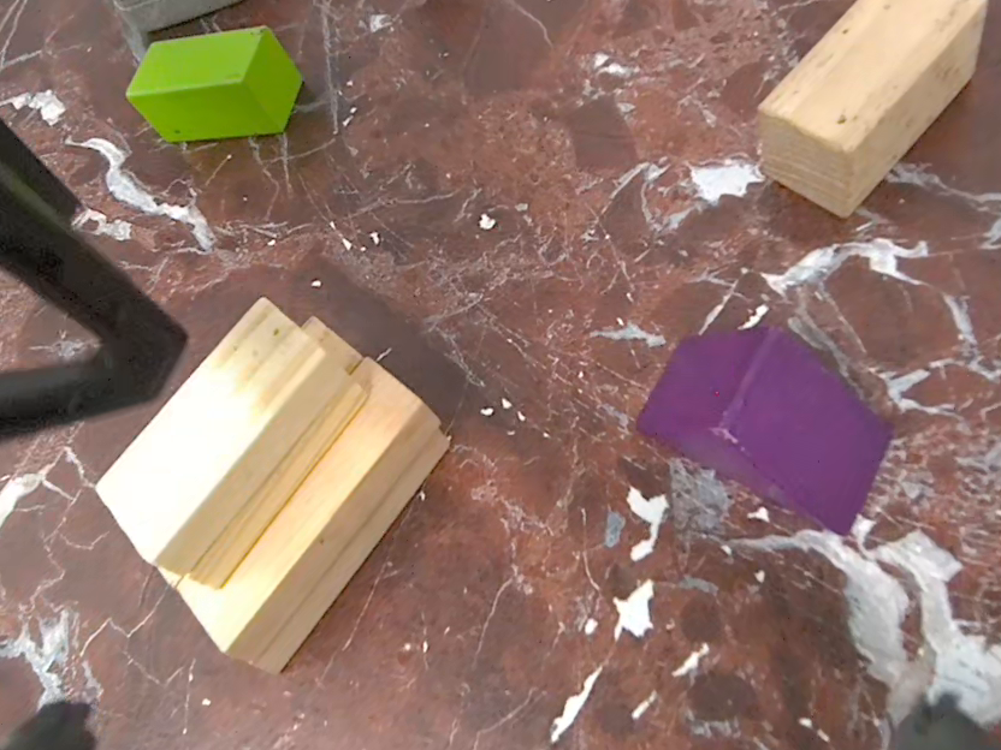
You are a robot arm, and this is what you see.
Question: To guide a person at the camera from the lime-green block at (217, 83) to the purple block at (746, 404), do I say go left or right?
Answer: right

Question: If they were matching objects, which would take up more pixels in this wrist-camera shot, the purple block at (746, 404) or the lime-green block at (217, 83)?
Answer: the purple block

Question: If the lime-green block at (217, 83) drifted to the left in the image, would it gain clearance from the purple block at (746, 404)?
Answer: yes

